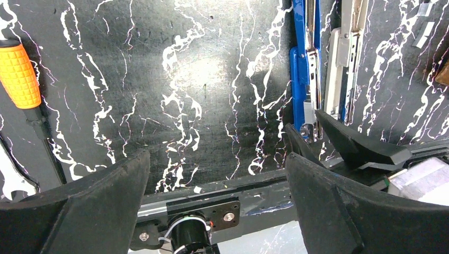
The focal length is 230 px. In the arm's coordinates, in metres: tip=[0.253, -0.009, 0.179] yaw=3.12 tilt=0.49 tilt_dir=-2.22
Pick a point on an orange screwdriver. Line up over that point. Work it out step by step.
Orange screwdriver: at (17, 76)
Going straight down, the gripper lands at: (179, 85)
Gap right in the picture ≈ -0.154 m
Gap up in the picture ≈ 0.029 m
Picture right, in the arm's axes = (cos(yaw), sin(yaw)) = (cos(3.12), sin(3.12)) = (-1.000, 0.022)
Picture up, in the arm's axes = (-sin(yaw), cos(yaw)) = (-0.022, -1.000)
Move = gap right × picture right + gap up × picture up = -0.154 × (-1.000, 0.022) + 0.029 × (-0.022, -1.000) = (0.153, -0.032) m
Goal = tip + move = (0.253, -0.009) + (0.153, -0.032) = (0.406, -0.041) m
Distance to move = √(0.153² + (-0.032)²) = 0.156 m
Lined up already (within 0.02 m)? 0.156 ≥ 0.02, so no
